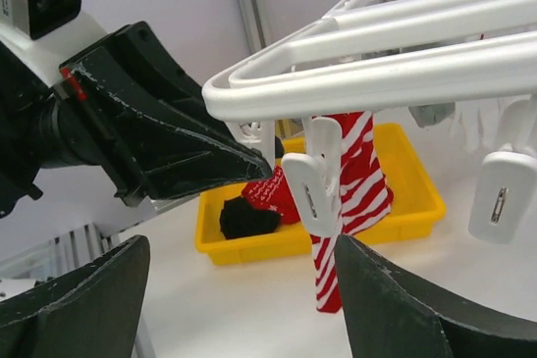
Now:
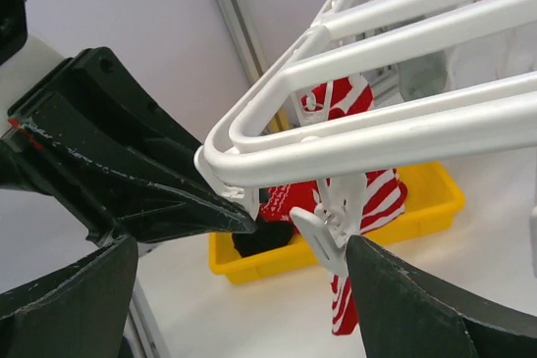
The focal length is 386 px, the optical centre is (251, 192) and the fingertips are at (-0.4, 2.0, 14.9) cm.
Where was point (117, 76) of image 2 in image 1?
[152, 45]
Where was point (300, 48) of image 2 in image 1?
[308, 31]
